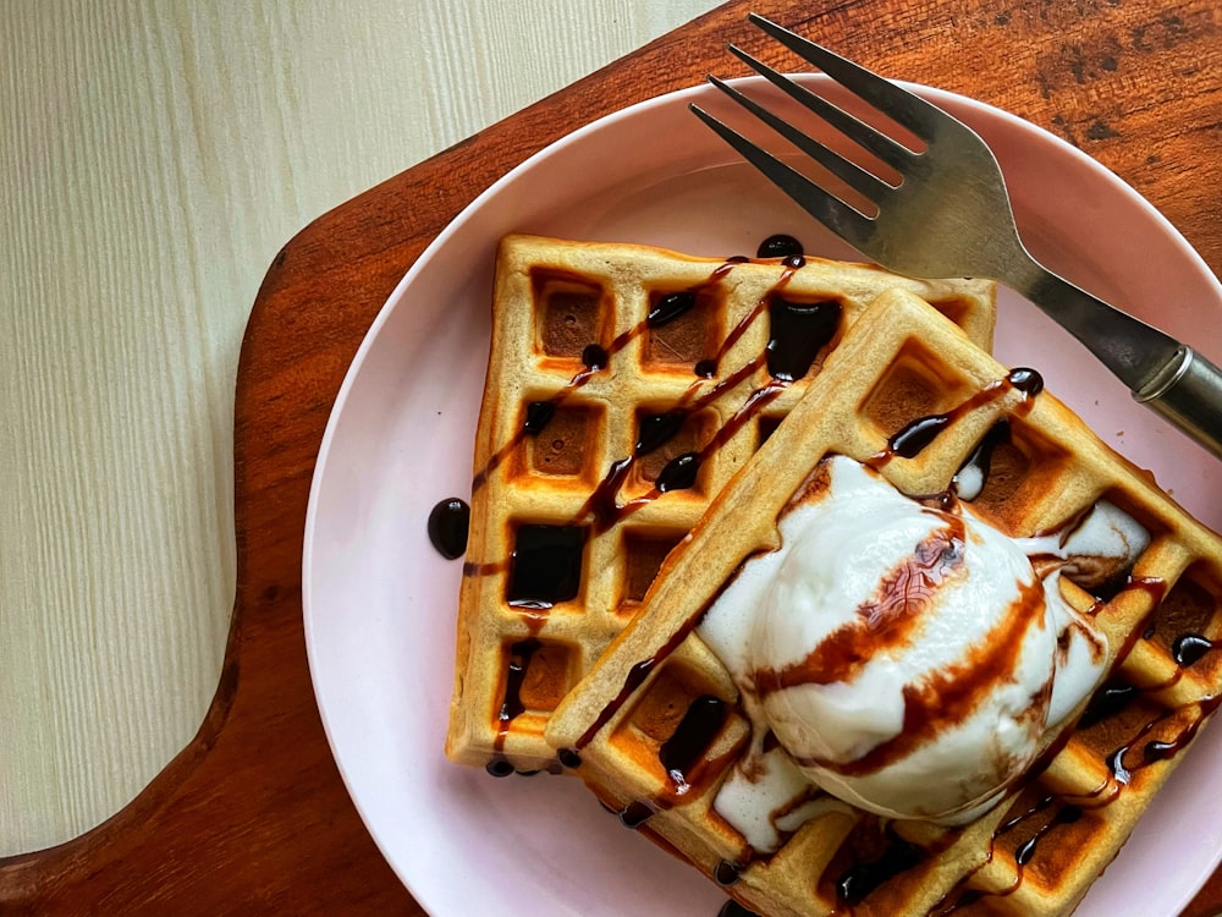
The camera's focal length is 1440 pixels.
(1) gripper aperture needed for the scoop of vanilla ice cream at pixel (897, 648)? No need to be exact. Say it as you would aloud.
Solution: Sixty-four millimetres
(2) Compute the depth of the scoop of vanilla ice cream at pixel (897, 648) in camera coordinates. No need to be exact. Say it as you would aloud.
Solution: Two hundred sixty-seven millimetres
(3) Please, the length of the fork tine at pixel (796, 185)? No need to be exact. Say it as you would aloud.
Solution: Forty-eight millimetres
(4) The fork tine at pixel (796, 185) is how far from the waffle at pixel (622, 445)? No need to be exact. Say it as you would aloud.
Solution: Sixty-nine millimetres
(5) Tell me the distance between the camera and the fork tine at pixel (796, 185). No need to be exact. Say it as you would aloud.
Solution: Three hundred fifteen millimetres
